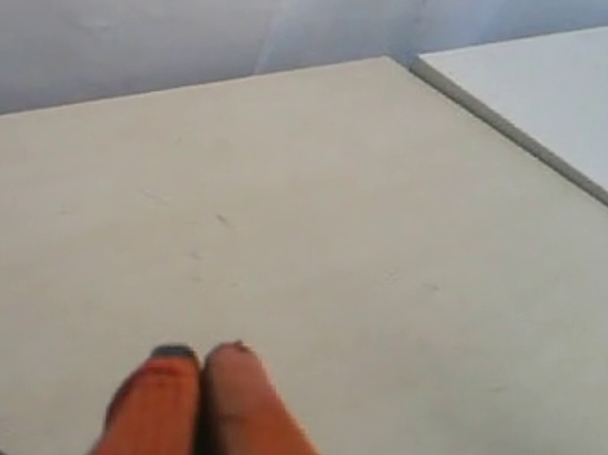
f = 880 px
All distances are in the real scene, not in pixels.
the spot at column 216, row 25 distance from the spot at column 160, row 58 - 83 mm
the spot at column 255, row 13 depth - 1089 mm
depth to the spot at column 15, row 212 - 661 mm
3D distance between the spot at column 47, row 124 and the spot at column 106, row 149 - 60 mm
depth at the spot at column 47, row 124 - 775 mm
far object the spot at column 216, row 25 vs the spot at column 106, row 149 - the spot at column 216, row 25
